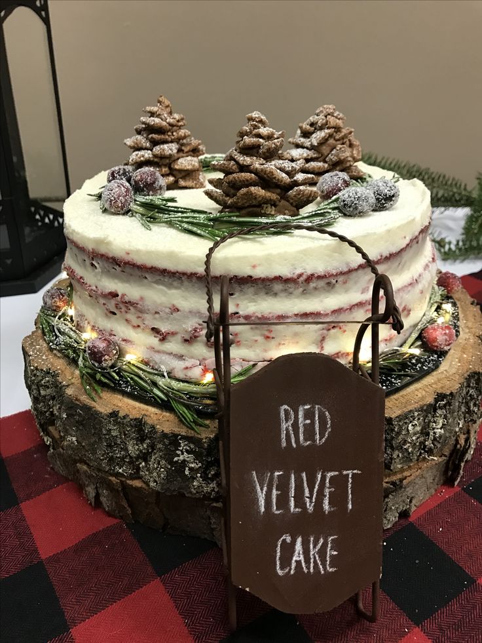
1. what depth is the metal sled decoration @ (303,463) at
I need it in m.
About 0.445 m from the camera.
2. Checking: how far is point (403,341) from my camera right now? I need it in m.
Its depth is about 0.573 m.
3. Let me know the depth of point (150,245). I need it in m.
Around 0.516 m.
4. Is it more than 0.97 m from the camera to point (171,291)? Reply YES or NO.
NO
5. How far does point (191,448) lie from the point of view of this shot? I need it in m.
Around 0.509 m.
